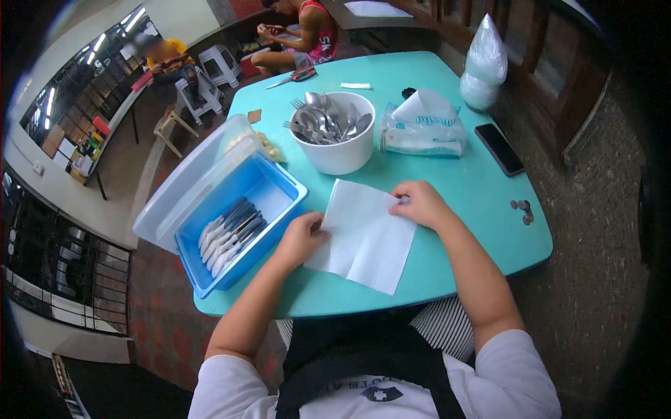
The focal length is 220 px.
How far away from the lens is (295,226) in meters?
0.38

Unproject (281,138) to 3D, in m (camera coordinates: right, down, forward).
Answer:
(-0.141, -0.228, 0.597)

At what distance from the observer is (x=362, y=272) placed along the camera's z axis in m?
0.39

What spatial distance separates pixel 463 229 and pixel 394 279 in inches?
6.08

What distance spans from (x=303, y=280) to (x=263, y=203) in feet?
0.71

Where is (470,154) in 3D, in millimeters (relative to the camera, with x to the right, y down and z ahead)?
(354, -153, 434)

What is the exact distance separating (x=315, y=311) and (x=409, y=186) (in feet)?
0.94

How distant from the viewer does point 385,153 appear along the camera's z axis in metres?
0.49

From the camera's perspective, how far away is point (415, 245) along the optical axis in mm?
387

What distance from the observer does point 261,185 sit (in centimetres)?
52.2

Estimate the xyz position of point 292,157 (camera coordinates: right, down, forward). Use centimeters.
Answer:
(-9.7, -15.9, 56.3)

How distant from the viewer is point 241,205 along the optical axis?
505 millimetres

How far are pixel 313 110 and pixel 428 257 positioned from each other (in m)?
0.39

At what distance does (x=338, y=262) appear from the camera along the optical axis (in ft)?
1.31

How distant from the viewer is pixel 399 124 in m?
0.40

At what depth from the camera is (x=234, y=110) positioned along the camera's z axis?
71.5 cm

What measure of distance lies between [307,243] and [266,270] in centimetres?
8.8
